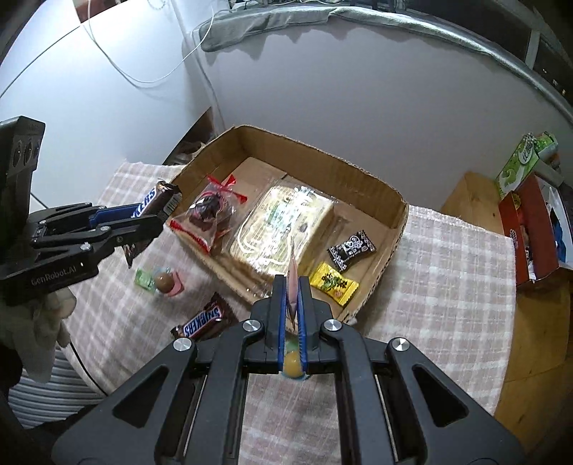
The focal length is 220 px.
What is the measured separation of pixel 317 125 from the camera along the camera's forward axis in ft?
2.225

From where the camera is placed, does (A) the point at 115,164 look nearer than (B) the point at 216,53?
Yes

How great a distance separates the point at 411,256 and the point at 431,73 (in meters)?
0.507

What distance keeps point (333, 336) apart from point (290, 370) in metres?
0.148

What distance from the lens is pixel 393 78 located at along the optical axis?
1.451ft

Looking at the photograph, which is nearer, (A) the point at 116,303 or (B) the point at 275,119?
(A) the point at 116,303

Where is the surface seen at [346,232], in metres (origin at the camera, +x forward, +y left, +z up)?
(0.254, -0.069, -0.007)

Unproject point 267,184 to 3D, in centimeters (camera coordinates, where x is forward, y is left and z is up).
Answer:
(30.6, 2.9, 5.8)

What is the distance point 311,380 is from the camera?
18.5cm

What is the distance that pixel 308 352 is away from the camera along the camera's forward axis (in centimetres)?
7.0

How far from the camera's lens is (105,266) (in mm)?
281

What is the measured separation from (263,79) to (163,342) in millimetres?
707

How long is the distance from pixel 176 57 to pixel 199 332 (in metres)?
0.736

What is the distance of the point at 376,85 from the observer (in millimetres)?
481

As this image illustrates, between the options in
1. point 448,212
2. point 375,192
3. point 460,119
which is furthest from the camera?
point 448,212

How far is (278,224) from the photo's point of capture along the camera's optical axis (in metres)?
0.236

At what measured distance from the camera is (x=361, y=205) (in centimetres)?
25.8

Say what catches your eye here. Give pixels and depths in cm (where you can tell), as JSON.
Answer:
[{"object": "red-tied bag", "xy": [211, 211], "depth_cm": 22.0}, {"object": "green carton", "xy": [519, 165]}, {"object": "checked tablecloth", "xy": [448, 286], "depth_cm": 20.8}, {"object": "black candy", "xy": [353, 250], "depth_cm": 23.0}, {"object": "thin pink snack packet", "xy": [292, 283], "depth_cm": 12.5}, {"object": "yellow candy", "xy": [333, 283], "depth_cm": 21.9}]
